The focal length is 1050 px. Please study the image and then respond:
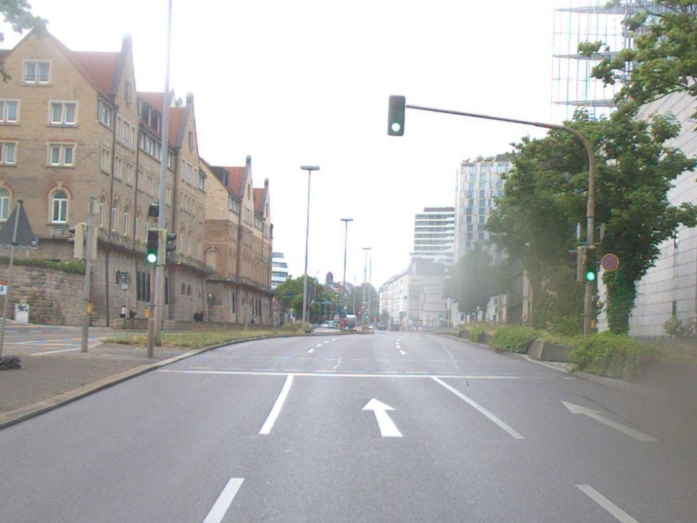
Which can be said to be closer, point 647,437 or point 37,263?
point 647,437

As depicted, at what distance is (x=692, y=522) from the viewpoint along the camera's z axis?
7369 mm

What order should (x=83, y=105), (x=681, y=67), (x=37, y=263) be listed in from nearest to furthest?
(x=681, y=67) → (x=37, y=263) → (x=83, y=105)

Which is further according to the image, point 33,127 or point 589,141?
point 33,127

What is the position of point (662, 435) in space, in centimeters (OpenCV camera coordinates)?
(373, 196, 1227)

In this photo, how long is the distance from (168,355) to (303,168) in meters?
51.8

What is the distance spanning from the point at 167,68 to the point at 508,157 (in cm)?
1855

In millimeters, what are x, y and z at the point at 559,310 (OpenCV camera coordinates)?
(8138, 1810, 40203)

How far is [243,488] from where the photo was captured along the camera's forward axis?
870 centimetres

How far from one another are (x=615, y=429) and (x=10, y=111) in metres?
72.9

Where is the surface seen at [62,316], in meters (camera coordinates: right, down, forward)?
(-18.93, 3.53, 70.45)

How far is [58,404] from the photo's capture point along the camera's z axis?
14.6 metres

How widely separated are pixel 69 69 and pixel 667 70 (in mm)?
62397

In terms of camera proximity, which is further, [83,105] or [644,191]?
[83,105]

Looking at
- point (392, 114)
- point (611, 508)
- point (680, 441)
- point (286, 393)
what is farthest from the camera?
point (392, 114)

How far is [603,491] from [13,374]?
1245 cm

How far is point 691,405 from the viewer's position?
1509 centimetres

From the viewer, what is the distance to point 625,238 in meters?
33.7

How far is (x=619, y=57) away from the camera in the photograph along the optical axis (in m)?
22.1

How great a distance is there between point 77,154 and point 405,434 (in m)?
69.7

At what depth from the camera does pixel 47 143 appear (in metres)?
78.1

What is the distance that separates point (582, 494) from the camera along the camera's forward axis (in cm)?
839

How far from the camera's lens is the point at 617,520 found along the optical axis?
7.44 metres
